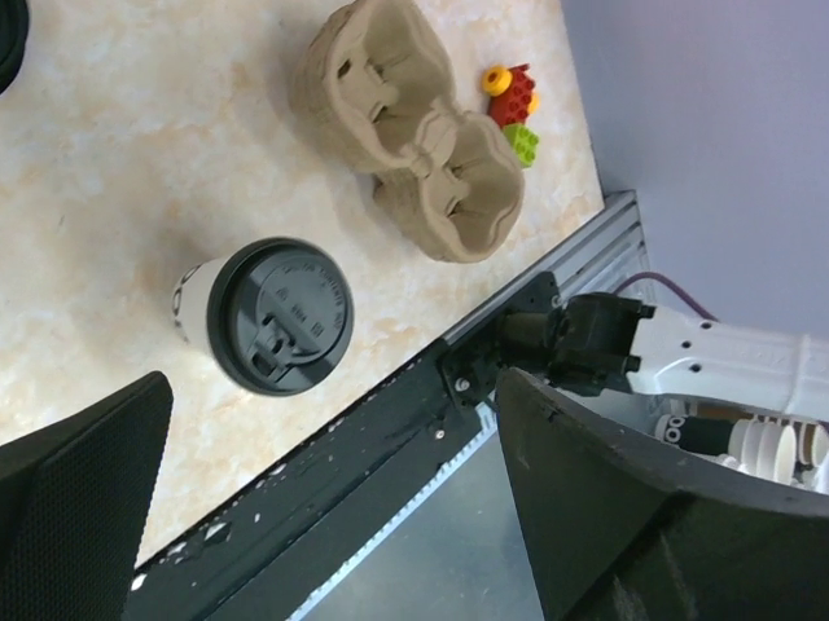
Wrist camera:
**Question:** How far should I advance the hand so its fingertips are level with the black lid at pixel <280, 320>?
**Answer:** About 11 centimeters, forward only.

**Question:** Figure out whether the black lid at pixel <280, 320> lies left or right of the hand.
**Answer:** Looks like left.

